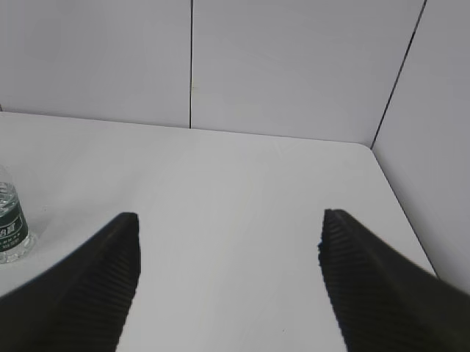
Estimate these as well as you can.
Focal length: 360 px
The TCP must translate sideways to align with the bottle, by 253 millimetres left.
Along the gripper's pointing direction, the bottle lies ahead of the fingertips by 263 millimetres.
